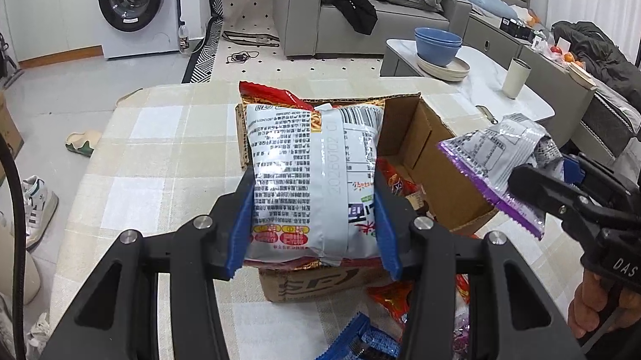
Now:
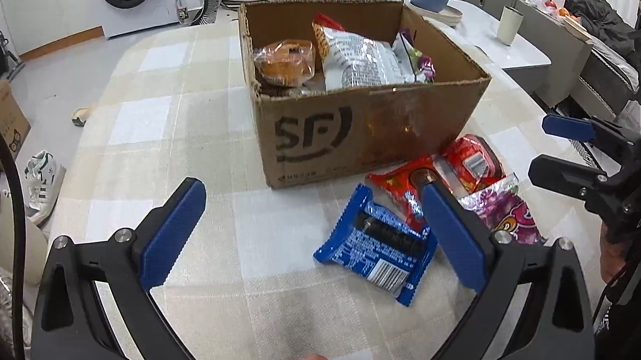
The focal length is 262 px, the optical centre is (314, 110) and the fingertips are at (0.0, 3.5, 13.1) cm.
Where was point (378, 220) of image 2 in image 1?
[374, 348]
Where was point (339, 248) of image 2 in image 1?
out of view
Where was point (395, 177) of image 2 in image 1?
[394, 297]
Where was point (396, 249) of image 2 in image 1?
out of view
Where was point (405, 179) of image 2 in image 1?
[403, 299]
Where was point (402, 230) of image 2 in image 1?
[394, 355]
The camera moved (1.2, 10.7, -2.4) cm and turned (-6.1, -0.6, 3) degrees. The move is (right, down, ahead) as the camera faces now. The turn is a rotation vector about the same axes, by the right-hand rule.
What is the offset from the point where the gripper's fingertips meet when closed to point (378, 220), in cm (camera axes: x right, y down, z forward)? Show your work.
In image 1: (374, 348)
Lens distortion: too large to triangulate
Estimated depth ~ 23.1 cm
Right of the camera ~ 6.2 cm
Down from the camera ~ 10.6 cm
Offset = (right, down, depth) - fingertips = (6.2, 10.6, 23.1) - (0.0, 3.5, 13.1) = (6.2, 7.1, 10.0) cm
Between the fingers? no
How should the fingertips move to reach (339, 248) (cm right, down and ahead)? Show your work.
In image 1: out of view, so can't triangulate
Estimated depth ~ 22.6 cm
Right of the camera ~ 2.3 cm
Down from the camera ~ 13.3 cm
Offset = (right, down, depth) - fingertips = (2.3, 13.3, 22.6) - (0.0, 3.5, 13.1) = (2.3, 9.8, 9.5) cm
Between the fingers? no
